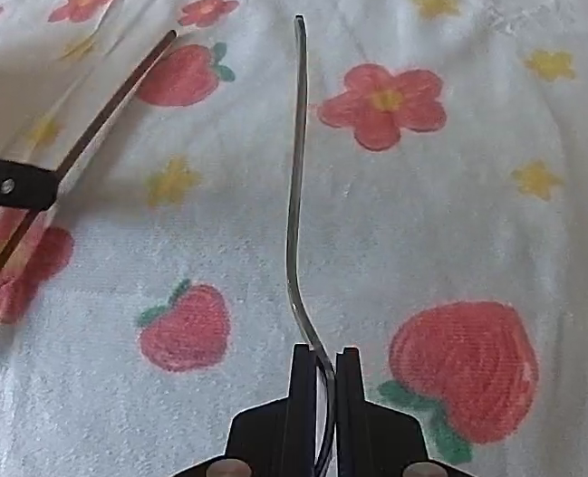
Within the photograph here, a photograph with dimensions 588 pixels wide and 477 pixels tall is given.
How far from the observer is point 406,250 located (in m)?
0.197

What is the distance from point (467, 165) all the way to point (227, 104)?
115 mm

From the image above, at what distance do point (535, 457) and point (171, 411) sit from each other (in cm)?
11.8

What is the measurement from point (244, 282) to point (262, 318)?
16 mm

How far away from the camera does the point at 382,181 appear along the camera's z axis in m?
0.216

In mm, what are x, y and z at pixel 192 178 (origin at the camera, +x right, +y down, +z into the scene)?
(-43, -25, 235)

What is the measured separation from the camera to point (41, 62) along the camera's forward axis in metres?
0.317

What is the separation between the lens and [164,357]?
19.1 cm

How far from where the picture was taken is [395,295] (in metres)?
0.189

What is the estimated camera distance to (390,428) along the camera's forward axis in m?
0.095

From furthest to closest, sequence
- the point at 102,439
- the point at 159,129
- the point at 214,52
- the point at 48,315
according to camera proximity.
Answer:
the point at 214,52 → the point at 159,129 → the point at 48,315 → the point at 102,439

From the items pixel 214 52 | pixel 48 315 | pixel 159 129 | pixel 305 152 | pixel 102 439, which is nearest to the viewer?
pixel 102 439

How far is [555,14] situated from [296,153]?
0.542ft

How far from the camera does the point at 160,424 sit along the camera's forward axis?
17.6 centimetres

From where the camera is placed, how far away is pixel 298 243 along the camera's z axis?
207mm

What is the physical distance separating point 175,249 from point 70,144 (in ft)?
0.320

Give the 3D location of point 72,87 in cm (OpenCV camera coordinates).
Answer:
(-12.6, -8.5, 29.2)

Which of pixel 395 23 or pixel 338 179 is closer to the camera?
pixel 338 179

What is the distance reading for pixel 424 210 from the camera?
0.206m

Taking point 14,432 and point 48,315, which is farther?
point 48,315

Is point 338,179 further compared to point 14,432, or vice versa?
point 338,179

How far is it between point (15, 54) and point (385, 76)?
0.251 m

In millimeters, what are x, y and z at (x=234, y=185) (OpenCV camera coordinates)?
(-25, -22, 229)
